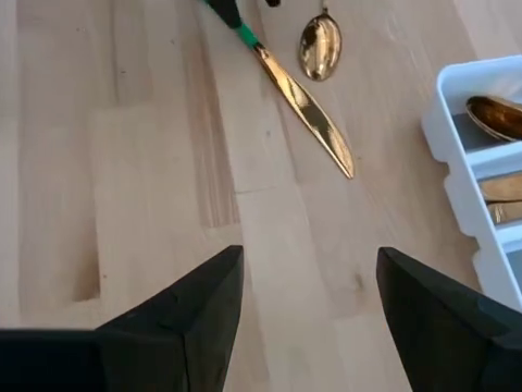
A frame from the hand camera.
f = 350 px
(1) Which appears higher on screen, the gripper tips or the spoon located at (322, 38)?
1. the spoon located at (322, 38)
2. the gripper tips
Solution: 1.
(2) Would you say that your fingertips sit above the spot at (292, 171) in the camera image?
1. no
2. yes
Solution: 1.
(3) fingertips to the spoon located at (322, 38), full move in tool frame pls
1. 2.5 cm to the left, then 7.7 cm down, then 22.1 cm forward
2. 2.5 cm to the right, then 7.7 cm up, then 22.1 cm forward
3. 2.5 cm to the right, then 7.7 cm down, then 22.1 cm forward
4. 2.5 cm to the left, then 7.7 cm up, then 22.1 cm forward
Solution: 2.
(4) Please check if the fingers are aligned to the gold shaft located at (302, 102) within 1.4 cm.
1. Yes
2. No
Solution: 2.
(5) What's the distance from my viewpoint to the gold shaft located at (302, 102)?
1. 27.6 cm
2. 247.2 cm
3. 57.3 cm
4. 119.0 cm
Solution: 1.
